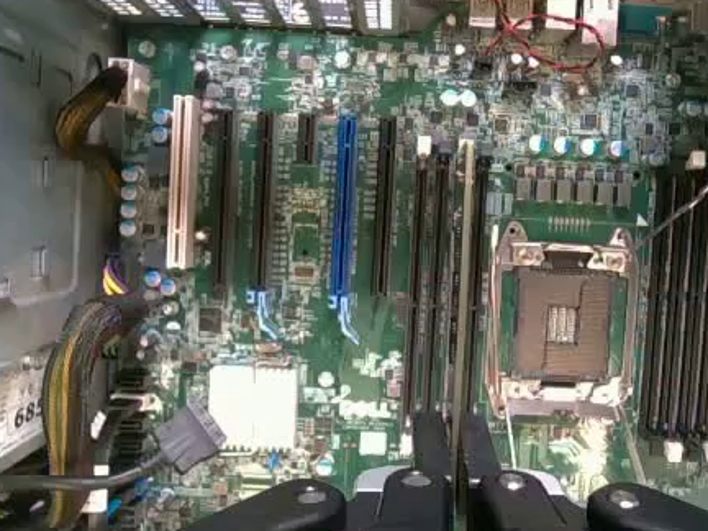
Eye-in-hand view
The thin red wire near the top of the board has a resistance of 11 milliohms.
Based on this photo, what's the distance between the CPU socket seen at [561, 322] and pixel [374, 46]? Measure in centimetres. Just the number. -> 17.0
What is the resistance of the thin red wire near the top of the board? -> 11 milliohms
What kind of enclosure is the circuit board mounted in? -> A metal computer case
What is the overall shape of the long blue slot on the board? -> Long, narrow rectangle
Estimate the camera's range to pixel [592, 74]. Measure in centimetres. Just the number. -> 31.8
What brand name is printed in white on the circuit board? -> Dell
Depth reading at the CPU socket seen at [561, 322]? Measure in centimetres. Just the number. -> 32.8
